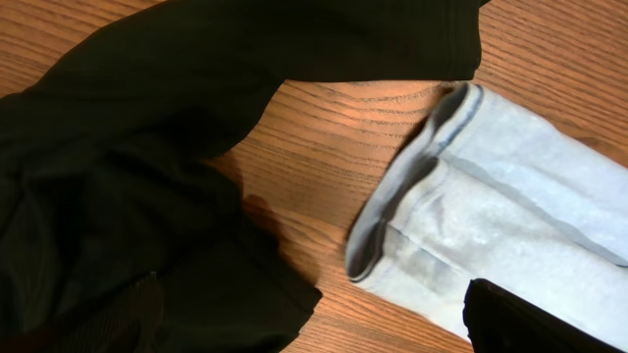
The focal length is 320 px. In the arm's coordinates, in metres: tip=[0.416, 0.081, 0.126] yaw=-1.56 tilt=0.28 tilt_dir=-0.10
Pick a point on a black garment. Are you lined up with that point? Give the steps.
Black garment: pixel (119, 211)
Going straight down, the gripper lands at: (308, 191)
Gap right in the image ≈ -0.127 m
Gap up in the image ≈ -0.012 m
Image right, in the arm's axes = (cos(yaw), sin(yaw)) = (cos(-1.56), sin(-1.56)) = (0.011, -1.000)
Image up, in the arm's axes = (-sin(yaw), cos(yaw)) = (1.000, 0.011)
Move = gap right × image right + gap up × image up = -0.127 × (0.011, -1.000) + (-0.012) × (1.000, 0.011) = (-0.013, 0.127) m
Target = tip + move = (0.416, 0.081) + (-0.013, 0.127) = (0.403, 0.208) m
Length of the move = √((-0.013)² + 0.127²) = 0.128 m
Lined up (within 0.02 m)? 0.128 ≥ 0.02, so no
